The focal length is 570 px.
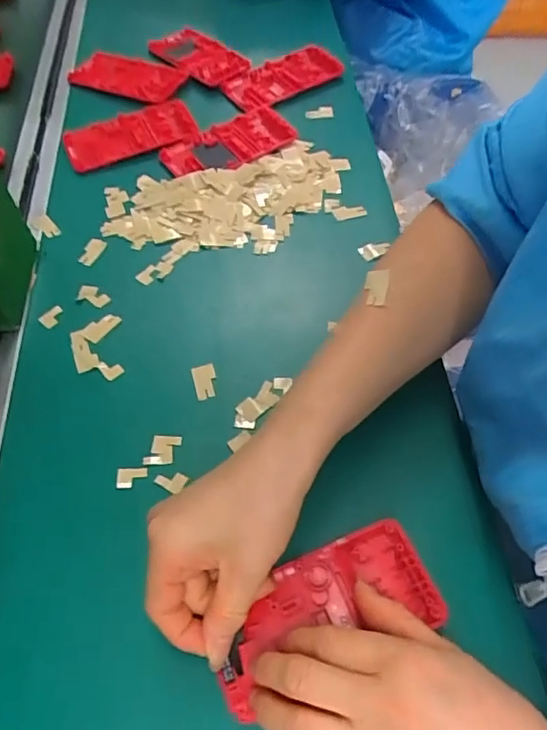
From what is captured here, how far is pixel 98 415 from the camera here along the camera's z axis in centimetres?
42.4

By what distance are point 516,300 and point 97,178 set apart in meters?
0.400

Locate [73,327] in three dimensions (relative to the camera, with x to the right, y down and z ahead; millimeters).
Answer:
(-151, -28, 432)

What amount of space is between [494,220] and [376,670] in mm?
244

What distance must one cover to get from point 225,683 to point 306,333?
0.869ft

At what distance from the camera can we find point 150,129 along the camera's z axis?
0.559 m

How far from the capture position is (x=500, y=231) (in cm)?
32.5

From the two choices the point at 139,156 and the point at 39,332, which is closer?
the point at 39,332

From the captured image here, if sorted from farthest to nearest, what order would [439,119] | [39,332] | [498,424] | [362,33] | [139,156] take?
[362,33] > [439,119] > [139,156] > [39,332] > [498,424]

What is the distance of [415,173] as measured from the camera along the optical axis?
2.786 ft

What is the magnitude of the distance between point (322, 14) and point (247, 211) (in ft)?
1.787

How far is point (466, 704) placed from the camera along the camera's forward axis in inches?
9.22

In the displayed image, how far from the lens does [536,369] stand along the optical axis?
0.268 meters

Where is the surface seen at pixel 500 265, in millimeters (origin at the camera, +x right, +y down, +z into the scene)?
(134, -59, 334)

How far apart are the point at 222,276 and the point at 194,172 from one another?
115 mm

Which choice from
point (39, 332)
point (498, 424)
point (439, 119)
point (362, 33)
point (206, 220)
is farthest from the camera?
point (362, 33)

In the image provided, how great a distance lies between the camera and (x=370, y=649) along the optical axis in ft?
0.829

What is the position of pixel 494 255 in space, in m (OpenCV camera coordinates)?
(0.131, -0.065, 0.333)

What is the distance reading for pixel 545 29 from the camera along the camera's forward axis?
184.2cm

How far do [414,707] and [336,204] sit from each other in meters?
0.383

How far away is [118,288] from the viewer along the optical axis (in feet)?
1.471

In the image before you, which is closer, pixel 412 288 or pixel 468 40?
pixel 412 288
